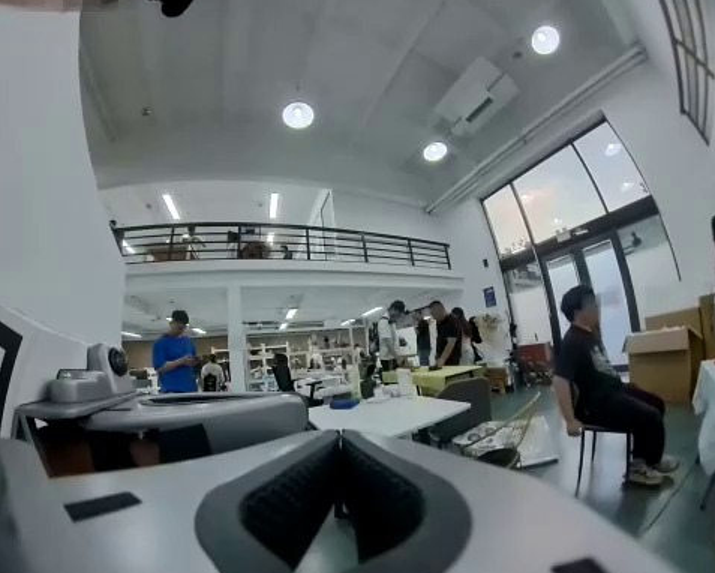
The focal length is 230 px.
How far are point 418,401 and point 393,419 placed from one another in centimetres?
31.8

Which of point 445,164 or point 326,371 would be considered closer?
point 326,371

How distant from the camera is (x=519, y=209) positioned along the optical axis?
455.8 cm

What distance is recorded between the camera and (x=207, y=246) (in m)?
4.047

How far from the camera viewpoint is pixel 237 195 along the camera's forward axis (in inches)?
208.98

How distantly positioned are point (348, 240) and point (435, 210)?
2.928 meters

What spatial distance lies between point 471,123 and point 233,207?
6.056 meters

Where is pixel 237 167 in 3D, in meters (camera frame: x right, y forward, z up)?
(-2.483, 4.266, 2.616)

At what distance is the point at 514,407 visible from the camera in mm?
2578

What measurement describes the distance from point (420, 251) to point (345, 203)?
219.9cm

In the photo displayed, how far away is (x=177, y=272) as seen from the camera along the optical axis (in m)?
3.135

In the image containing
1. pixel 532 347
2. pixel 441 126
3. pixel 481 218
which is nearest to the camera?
pixel 532 347

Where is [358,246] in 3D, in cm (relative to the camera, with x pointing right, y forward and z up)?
(3.7, 497.5, 87.1)

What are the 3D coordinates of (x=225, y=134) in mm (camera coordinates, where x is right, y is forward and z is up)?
(-2635, 3907, 3258)

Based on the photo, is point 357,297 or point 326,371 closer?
point 326,371

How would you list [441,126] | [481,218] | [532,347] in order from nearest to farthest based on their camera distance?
[532,347] → [441,126] → [481,218]

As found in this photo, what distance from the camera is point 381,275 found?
475.9 centimetres

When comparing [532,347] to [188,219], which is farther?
[188,219]

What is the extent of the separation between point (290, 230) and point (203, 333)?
457.0 centimetres

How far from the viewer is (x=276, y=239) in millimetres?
4568

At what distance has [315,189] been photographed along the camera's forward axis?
5728mm

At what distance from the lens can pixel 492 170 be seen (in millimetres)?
4672

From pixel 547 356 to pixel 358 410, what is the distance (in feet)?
14.678
